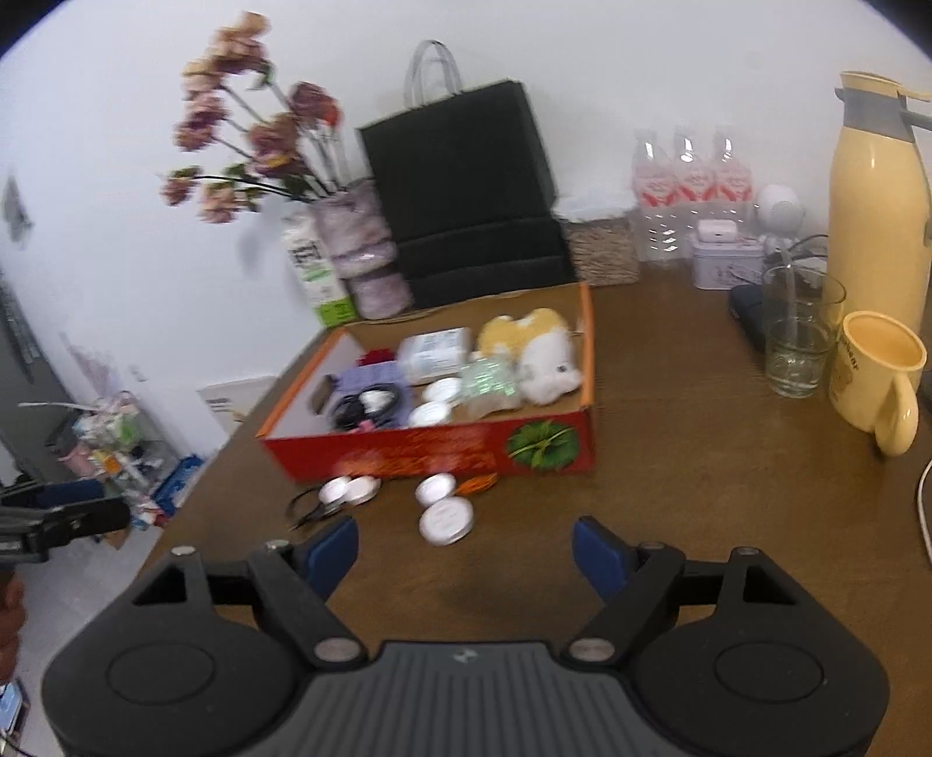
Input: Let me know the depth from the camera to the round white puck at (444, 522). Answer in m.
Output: 0.346m
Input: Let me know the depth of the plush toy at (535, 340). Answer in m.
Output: 0.438m
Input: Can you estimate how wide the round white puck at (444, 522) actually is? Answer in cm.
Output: 4.6cm
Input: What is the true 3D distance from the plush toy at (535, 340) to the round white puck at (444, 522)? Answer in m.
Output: 0.208m
